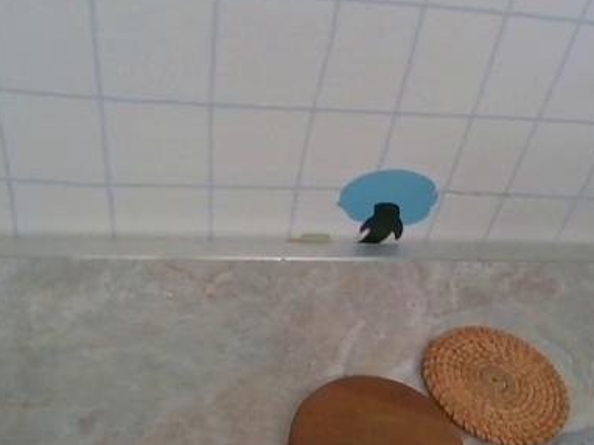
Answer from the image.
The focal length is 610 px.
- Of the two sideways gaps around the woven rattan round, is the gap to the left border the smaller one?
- No
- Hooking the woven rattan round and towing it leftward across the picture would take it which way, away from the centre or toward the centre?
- Toward the centre
